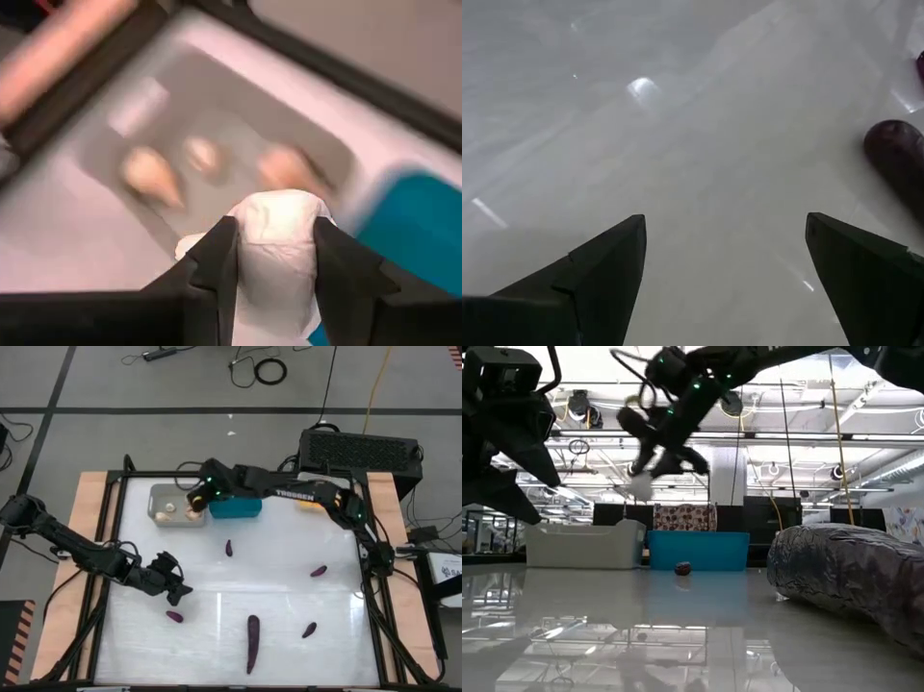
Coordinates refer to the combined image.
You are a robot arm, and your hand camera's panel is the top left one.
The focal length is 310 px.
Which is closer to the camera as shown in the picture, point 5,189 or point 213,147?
point 213,147

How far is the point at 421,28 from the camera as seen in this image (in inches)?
11.59

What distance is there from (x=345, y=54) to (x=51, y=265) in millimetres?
357

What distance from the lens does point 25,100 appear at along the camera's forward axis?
391 mm

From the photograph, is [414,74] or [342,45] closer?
[414,74]

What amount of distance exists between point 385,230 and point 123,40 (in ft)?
1.184

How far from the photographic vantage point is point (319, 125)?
0.284 m

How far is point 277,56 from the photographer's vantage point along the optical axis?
0.325m

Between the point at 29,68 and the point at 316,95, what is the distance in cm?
38.1

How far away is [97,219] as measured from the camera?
31.7 centimetres

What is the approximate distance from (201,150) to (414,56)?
21.7cm

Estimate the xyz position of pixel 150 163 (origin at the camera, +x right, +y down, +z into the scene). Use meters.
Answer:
(-0.069, -0.008, 0.276)

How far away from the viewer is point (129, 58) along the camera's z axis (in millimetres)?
384

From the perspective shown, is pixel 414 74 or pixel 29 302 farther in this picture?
pixel 414 74

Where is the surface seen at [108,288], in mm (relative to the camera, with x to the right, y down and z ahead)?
(-110, 105, 286)

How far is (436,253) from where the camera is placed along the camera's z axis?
219 mm

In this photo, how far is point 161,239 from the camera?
288 mm
